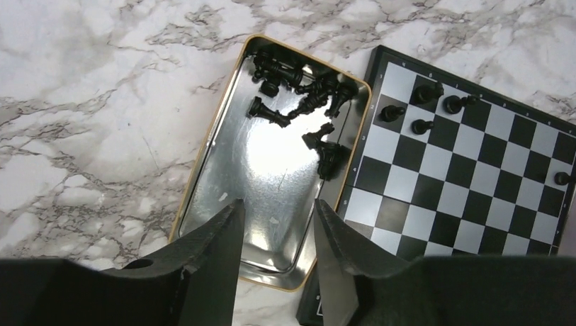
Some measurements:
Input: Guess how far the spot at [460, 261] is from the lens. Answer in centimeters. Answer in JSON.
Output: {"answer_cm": 3.4}
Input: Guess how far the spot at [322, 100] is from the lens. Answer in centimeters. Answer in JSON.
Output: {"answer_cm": 29.0}
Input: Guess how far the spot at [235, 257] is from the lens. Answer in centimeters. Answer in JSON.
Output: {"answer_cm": 11.8}
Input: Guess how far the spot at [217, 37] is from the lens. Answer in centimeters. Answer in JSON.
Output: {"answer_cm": 28.8}
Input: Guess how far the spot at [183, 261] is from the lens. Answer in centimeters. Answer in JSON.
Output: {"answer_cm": 7.4}
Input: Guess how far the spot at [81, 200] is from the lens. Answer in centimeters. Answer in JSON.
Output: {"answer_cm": 26.9}
